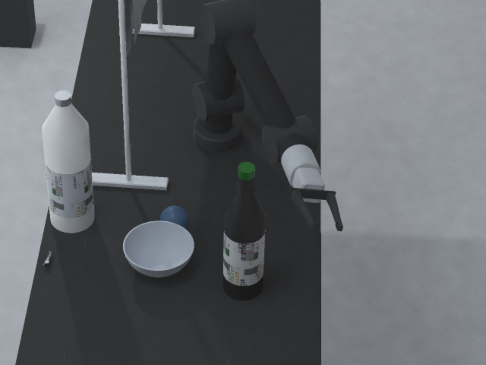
The ball at <175, 216> is how far from the camera (feet)? Number only.
9.0
For this image, is the bottle at <244, 239> less than 20 feet away from the camera?
Yes.
Please give distance of the bottle at <244, 239> from the ball at <175, 216>. (in feet) Number only.
0.8
What depth would a depth sensor at the camera report for the bowl at <158, 248> (feet)? Number only.
9.0
Range to the point at <332, 93> (feet)? Number only.
14.4
Tell me the distance from the viewpoint to the point at <93, 195>. (in feet) Number only.
9.1
